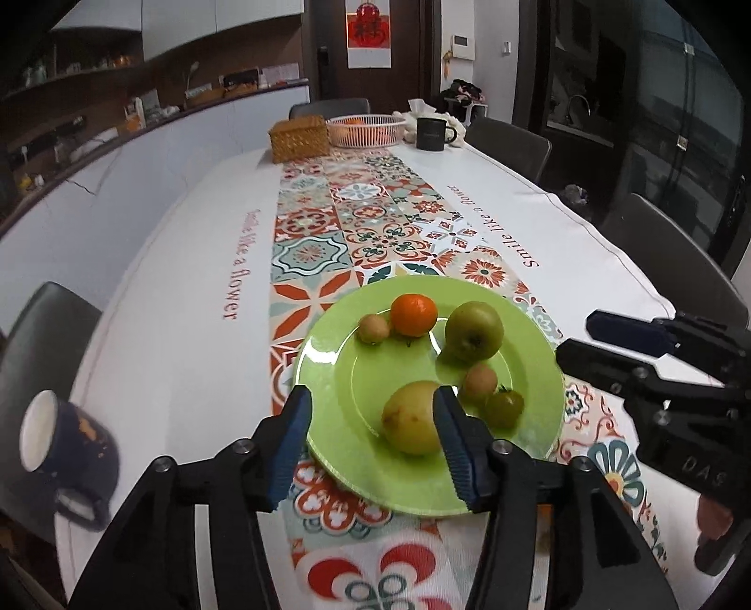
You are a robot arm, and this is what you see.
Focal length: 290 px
Check whether the width of the orange mandarin is under 20 millimeters.
A: No B: Yes
-> A
Does the yellow pear or the black mug sit farther from the camera?
A: the yellow pear B: the black mug
-> B
Say which is nearer to the lens: the green plate or the green tomato.
A: the green plate B: the green tomato
-> B
Could you tell me how far apart the wicker box located at (299, 139) and the green plate located at (329, 376) really are?
A: 434 millimeters B: 695 millimeters
-> B
Farther one, the orange mandarin or the white basket?
A: the white basket B: the orange mandarin
-> A
